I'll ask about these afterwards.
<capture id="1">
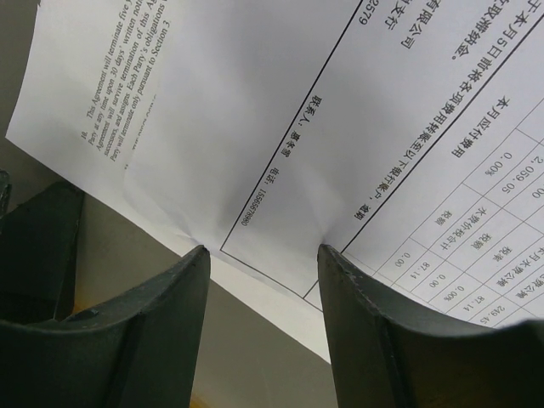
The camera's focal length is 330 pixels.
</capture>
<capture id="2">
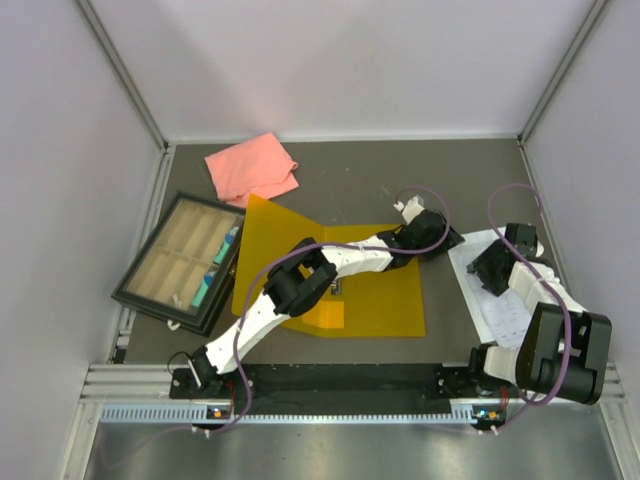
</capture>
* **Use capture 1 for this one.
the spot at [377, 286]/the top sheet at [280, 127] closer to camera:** The spot at [377, 286]
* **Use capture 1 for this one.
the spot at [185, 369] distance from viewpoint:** 10.5 cm
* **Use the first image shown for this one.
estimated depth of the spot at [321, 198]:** 14.1 cm
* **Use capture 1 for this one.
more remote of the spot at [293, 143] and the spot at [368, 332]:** The spot at [293, 143]
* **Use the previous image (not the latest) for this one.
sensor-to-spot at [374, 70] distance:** 11.5 cm
